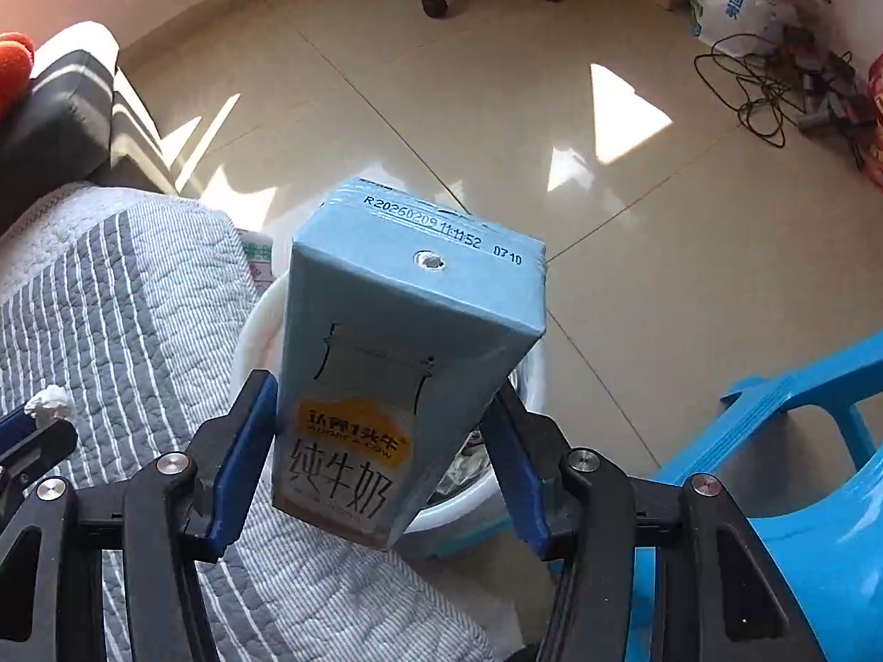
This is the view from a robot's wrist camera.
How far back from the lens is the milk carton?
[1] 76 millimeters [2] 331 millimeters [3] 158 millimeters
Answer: [1]
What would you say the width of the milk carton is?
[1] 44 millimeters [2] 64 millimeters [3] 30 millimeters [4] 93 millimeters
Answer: [1]
